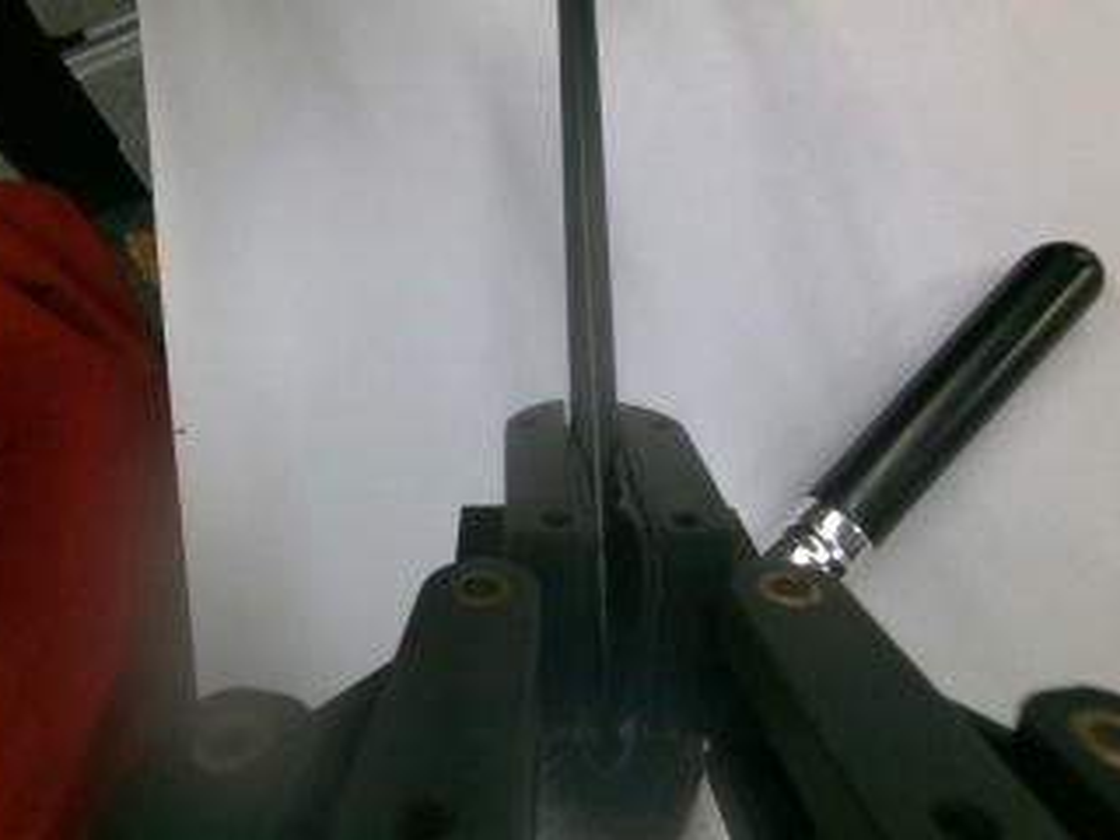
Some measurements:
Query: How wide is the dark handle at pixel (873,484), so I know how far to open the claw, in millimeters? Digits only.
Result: 15
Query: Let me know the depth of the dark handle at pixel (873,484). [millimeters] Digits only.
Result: 148
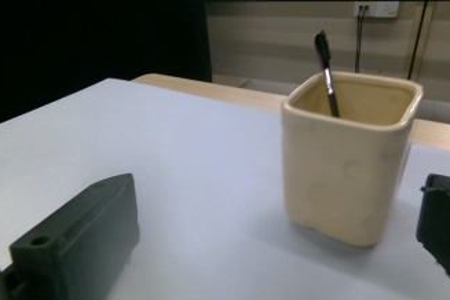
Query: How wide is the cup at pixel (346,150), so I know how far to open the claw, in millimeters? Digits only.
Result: 80
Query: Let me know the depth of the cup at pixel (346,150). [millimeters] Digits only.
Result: 183
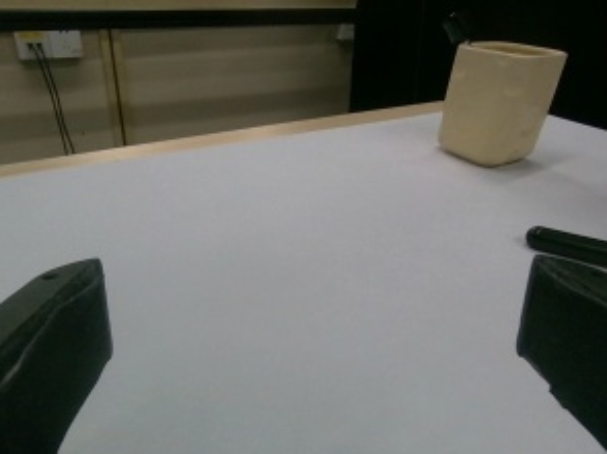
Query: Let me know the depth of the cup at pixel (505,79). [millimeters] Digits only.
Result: 408
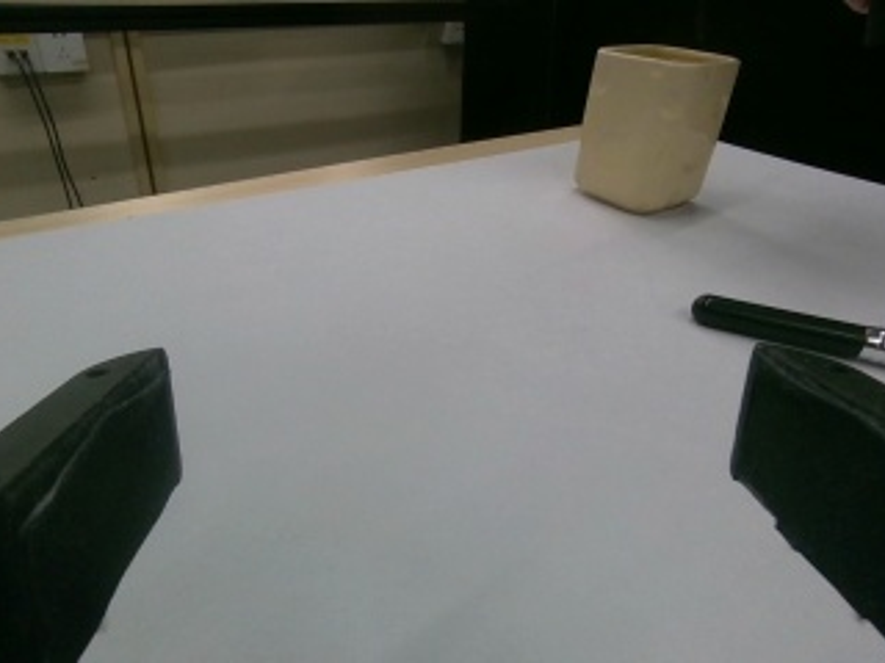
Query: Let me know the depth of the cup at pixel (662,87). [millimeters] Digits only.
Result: 404
